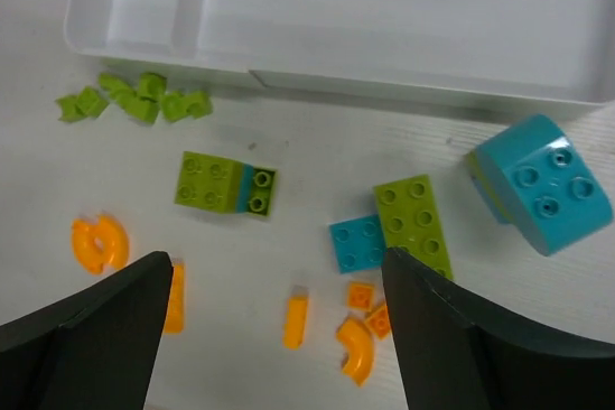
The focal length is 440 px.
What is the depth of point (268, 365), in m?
0.302
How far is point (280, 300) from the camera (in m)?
0.301
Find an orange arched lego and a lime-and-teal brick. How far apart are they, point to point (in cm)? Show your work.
Orange arched lego: at (101, 243), depth ≈ 33.0 cm
Lime-and-teal brick: at (407, 208), depth ≈ 24.6 cm
Difference across the image ≈ 20.8 cm
Depth difference = 33.0 - 24.6 = 8.4 cm
Straight-line distance = sqrt(difference across the image^2 + depth difference^2) = sqrt(20.8^2 + 8.4^2) = 22.4 cm
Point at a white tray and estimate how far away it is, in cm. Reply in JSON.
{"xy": [439, 16], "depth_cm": 27.8}
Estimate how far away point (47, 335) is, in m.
0.079
